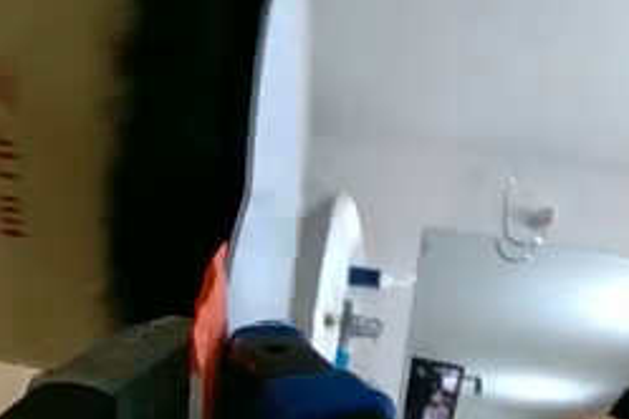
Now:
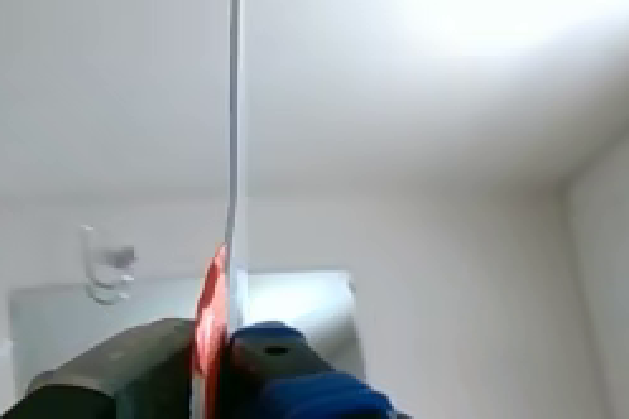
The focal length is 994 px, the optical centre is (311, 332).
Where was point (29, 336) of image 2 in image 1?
[432, 275]
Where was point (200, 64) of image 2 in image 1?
out of view
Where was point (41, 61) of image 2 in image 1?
[523, 14]
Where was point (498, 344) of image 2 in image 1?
out of view
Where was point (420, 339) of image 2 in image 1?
out of view
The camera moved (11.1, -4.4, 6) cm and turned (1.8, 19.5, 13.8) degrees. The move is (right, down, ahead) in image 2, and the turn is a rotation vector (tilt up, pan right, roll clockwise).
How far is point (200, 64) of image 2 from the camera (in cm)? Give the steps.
Match in image 1: out of view, so can't triangulate
Estimated depth: about 186.7 cm
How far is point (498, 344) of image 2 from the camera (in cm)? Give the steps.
Match in image 1: out of view, so can't triangulate
Estimated depth: about 254.4 cm
